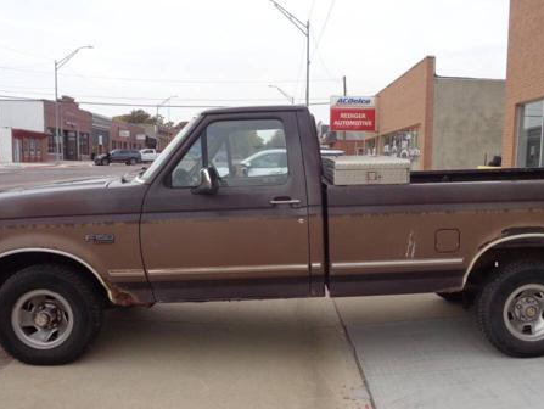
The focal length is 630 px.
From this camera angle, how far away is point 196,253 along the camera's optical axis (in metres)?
4.79

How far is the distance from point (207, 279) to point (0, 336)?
1652 mm

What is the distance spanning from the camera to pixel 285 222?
15.6ft

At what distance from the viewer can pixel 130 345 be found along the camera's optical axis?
549 cm

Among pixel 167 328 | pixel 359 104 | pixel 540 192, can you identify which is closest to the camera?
pixel 540 192

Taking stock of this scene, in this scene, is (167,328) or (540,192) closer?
(540,192)

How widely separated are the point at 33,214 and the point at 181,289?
1.23 metres

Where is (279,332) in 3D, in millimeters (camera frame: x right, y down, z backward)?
(68, 1181, -5780)

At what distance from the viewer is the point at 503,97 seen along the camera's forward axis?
22131 millimetres

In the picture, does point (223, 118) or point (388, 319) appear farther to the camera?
point (388, 319)

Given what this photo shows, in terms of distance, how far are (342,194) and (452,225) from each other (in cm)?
87

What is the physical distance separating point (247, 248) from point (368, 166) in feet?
3.61

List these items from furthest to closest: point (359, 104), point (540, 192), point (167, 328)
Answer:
1. point (359, 104)
2. point (167, 328)
3. point (540, 192)

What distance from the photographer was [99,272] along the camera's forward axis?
4843mm

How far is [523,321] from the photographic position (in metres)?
4.91

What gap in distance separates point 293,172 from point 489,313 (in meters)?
1.88

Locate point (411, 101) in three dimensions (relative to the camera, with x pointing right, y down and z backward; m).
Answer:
(5.38, -3.95, -24.14)

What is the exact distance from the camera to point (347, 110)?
108ft

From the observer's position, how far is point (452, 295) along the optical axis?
639cm

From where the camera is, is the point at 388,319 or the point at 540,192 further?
the point at 388,319

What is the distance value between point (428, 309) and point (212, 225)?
107 inches

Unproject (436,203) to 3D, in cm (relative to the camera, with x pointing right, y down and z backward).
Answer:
(124, 0, -470)

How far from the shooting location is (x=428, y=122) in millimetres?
21722
